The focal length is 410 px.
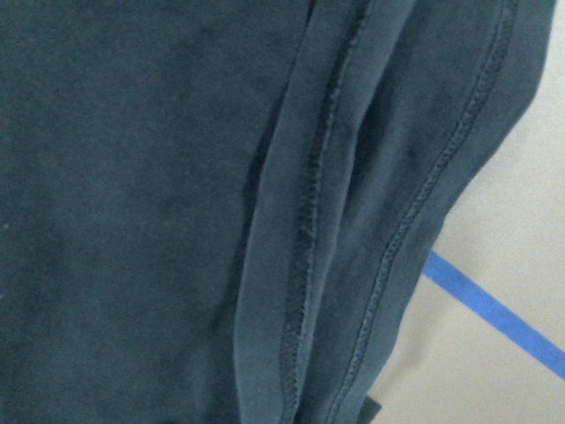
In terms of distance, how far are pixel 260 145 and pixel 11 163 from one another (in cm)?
7.7

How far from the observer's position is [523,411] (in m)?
0.18

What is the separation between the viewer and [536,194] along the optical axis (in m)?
0.17

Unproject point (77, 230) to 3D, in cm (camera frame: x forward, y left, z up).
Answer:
(13.0, 6.6, -0.6)

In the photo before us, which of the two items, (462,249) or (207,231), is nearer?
(207,231)

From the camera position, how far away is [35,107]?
0.408 feet

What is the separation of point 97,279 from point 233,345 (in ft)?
0.16

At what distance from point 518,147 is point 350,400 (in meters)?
0.12

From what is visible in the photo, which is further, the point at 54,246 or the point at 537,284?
the point at 537,284

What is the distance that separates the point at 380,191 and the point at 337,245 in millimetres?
24

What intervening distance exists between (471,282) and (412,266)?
0.100 feet

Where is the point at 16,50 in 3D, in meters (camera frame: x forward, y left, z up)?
(0.121, 0.080, 0.048)

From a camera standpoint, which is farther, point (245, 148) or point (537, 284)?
point (537, 284)

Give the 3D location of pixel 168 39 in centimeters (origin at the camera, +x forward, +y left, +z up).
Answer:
(12.7, 3.6, 5.3)

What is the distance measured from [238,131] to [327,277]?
0.06 meters

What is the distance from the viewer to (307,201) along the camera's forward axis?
0.441ft

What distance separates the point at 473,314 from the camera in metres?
0.17

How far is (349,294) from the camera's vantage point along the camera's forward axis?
0.15 m

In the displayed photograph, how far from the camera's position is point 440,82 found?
139 millimetres

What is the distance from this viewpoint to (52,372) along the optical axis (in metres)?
0.13

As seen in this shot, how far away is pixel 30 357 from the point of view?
133 millimetres
